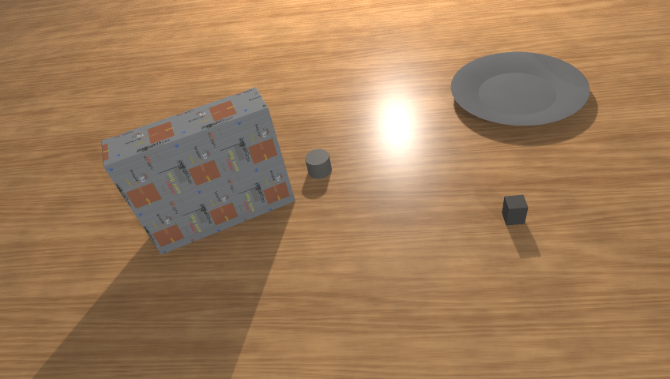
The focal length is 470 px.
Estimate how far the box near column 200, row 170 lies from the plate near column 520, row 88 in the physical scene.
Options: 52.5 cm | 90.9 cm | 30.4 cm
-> 52.5 cm
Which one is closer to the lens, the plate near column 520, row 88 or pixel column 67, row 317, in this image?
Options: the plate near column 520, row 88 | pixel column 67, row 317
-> pixel column 67, row 317
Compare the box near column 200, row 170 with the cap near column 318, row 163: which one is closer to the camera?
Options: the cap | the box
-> the box
